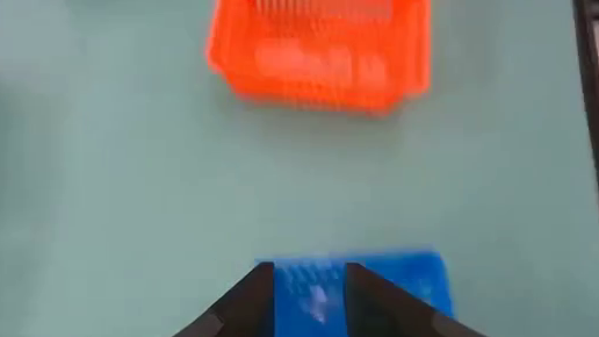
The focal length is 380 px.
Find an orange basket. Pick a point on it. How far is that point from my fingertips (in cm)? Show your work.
Where the fingertips would meet: at (310, 278), depth ≈ 11.0 cm
Orange basket: at (331, 54), depth ≈ 31.1 cm
Forward = object depth - fingertip depth = 31.1 - 11.0 = 20.1 cm
Right of the fingertips ≈ 3.6 cm
Down from the fingertips ≈ -15.1 cm
Distance = √(forward² + right² + down²) = √(20.1² + 3.6² + (-15.1)²) = 25.4 cm
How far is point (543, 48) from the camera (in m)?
0.312
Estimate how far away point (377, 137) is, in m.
0.291
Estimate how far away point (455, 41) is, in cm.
31.3
